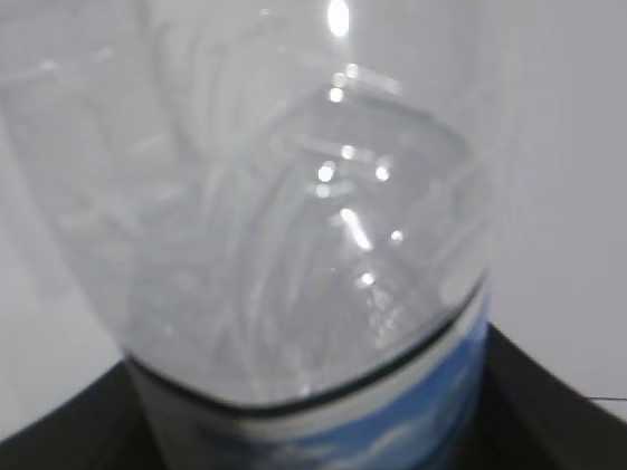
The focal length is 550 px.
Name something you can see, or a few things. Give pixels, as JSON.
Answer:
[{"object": "bottle", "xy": [300, 200]}]

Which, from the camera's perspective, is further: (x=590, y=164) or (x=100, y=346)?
(x=100, y=346)

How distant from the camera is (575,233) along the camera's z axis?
0.985 ft

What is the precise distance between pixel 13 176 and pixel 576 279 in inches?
12.84

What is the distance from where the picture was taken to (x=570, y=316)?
0.314 metres

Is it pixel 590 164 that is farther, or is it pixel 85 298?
pixel 85 298

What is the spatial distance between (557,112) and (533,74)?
24mm

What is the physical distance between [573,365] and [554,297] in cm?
4.3

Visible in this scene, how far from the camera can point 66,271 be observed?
365 mm

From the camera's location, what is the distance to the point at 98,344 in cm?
39.7

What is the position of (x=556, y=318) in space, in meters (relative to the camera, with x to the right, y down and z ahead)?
(0.139, 0.048, 0.317)

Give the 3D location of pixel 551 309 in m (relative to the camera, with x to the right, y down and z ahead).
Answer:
(0.136, 0.043, 0.316)

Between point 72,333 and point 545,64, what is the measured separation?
0.330 m

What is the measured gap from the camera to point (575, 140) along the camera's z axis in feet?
0.941

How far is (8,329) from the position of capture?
0.314 meters

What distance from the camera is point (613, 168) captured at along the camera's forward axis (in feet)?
0.935

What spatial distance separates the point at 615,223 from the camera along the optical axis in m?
0.292
